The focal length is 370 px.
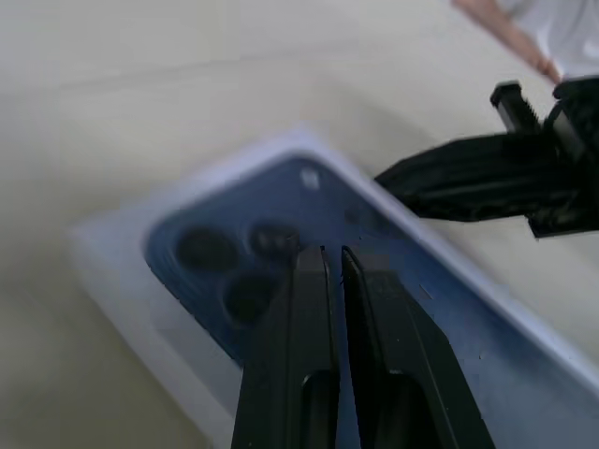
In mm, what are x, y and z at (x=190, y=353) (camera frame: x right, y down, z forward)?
(-28, 32, 91)

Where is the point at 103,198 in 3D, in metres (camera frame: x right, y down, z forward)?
(-0.067, -0.009, 0.123)

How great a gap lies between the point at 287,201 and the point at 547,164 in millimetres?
100

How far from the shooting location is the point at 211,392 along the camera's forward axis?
0.288 feet

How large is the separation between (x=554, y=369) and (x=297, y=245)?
10.9 cm

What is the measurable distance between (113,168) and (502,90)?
6.92 inches

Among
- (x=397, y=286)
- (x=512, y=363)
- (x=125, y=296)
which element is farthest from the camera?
(x=512, y=363)

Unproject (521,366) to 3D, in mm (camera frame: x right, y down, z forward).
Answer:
(76, 48, 125)

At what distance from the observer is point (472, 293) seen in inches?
5.11

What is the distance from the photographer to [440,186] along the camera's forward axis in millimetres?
142

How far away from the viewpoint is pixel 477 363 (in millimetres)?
115

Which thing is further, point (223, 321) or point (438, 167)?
point (438, 167)

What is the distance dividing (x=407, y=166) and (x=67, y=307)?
128 millimetres

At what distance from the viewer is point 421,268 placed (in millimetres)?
130

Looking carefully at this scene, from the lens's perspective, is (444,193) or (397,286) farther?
(444,193)

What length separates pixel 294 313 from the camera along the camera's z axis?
2.63 inches

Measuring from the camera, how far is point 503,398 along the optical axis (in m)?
0.116

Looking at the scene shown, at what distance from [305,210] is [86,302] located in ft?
0.234

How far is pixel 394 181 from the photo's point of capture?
152mm

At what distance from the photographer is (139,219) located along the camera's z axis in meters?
0.109

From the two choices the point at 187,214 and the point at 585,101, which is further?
the point at 585,101

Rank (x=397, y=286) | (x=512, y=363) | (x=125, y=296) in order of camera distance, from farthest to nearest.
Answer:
(x=512, y=363), (x=125, y=296), (x=397, y=286)
